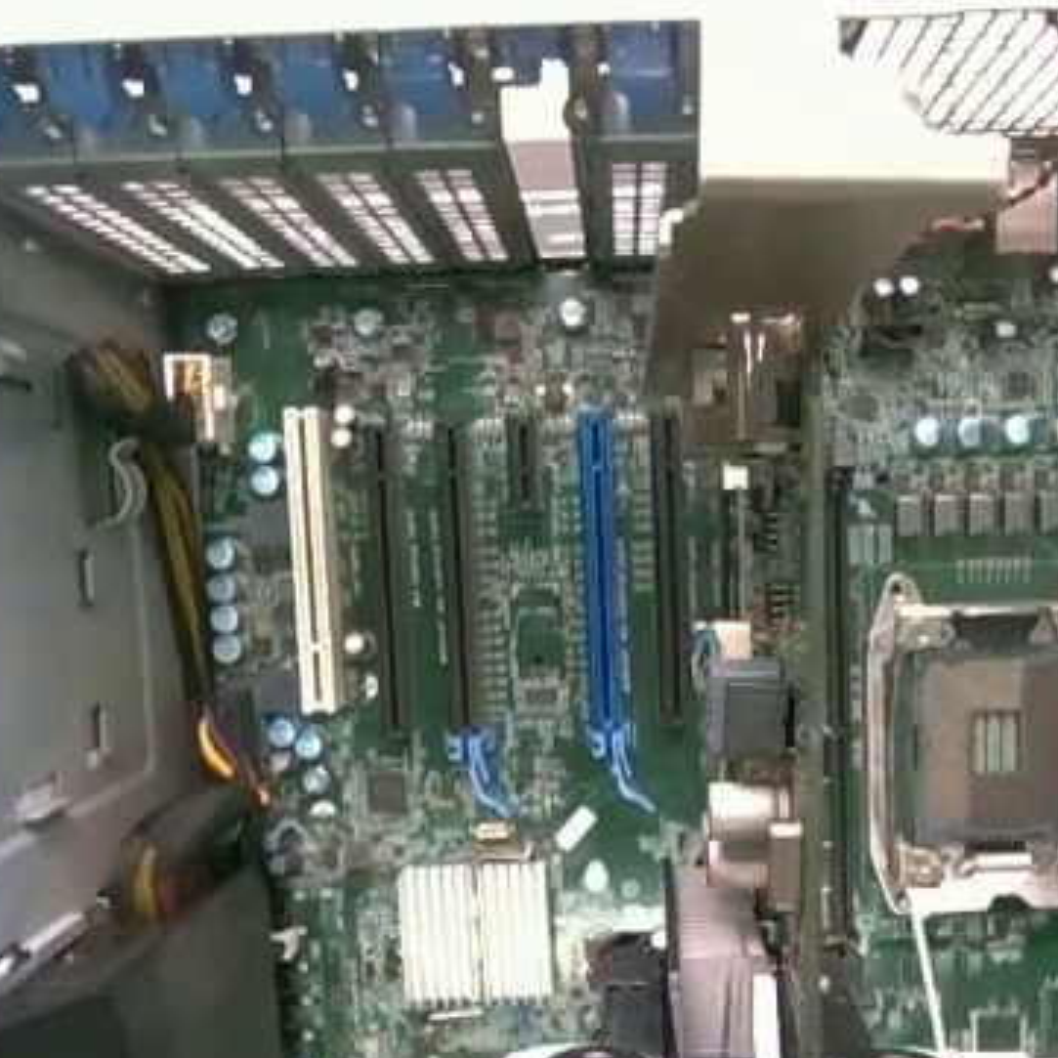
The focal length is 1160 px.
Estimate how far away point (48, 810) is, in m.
0.256
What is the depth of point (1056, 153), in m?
0.303
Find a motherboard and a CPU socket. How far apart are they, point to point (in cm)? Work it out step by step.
Motherboard: pixel (531, 599), depth ≈ 33.9 cm
CPU socket: pixel (989, 725), depth ≈ 34.6 cm
Offset in the image plane ≈ 14.1 cm
Depth offset = 34.6 - 33.9 = 0.7 cm
Straight-line distance = sqrt(offset in the image plane^2 + depth offset^2) = sqrt(14.1^2 + 0.7^2) = 14.1 cm
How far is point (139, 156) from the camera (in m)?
0.222
